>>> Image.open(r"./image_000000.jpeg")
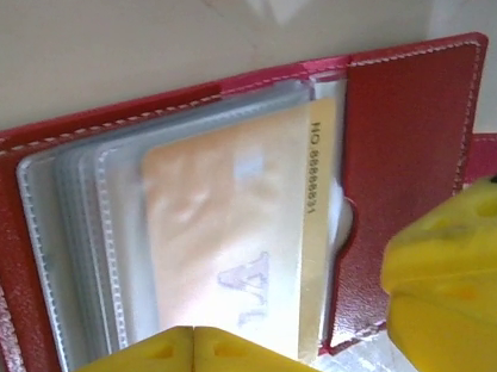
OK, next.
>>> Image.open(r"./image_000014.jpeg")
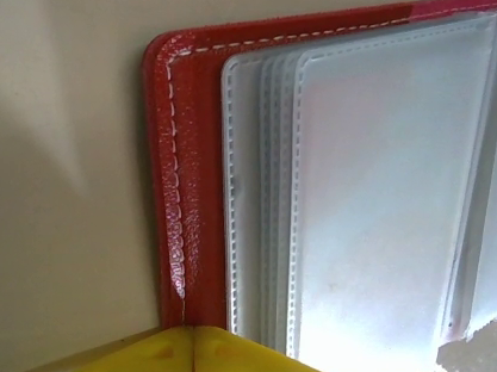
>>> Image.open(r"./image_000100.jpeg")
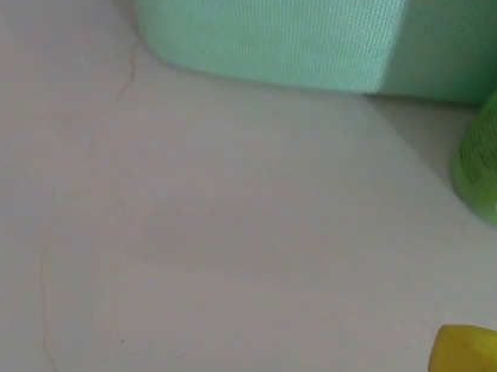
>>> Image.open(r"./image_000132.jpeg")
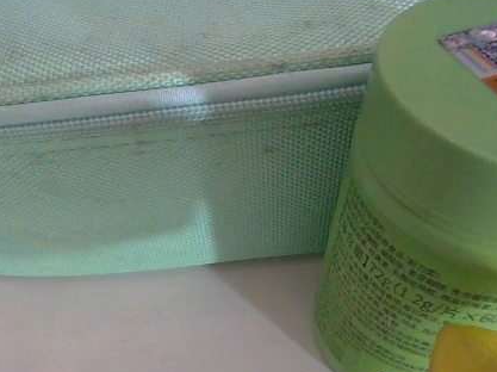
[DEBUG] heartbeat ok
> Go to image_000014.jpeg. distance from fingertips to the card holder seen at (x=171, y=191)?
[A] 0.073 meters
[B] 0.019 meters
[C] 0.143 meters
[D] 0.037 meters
[D]
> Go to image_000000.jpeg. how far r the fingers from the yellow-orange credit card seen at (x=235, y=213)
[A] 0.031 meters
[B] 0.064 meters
[A]
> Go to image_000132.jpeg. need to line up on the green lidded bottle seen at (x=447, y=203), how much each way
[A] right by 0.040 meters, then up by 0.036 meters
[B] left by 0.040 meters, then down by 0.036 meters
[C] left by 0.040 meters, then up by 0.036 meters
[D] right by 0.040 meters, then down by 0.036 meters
[A]
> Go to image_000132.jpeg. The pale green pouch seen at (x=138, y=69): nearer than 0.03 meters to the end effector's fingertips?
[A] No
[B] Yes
[A]
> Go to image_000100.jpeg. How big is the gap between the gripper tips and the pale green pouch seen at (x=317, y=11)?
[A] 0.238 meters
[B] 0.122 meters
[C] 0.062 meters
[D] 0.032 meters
[B]
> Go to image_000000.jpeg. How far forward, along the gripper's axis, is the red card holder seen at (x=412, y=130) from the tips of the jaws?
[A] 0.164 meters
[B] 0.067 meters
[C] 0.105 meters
[B]
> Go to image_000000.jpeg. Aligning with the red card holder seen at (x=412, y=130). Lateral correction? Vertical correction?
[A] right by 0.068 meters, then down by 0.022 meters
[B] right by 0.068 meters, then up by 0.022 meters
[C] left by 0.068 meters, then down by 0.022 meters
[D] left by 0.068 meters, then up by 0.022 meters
[B]
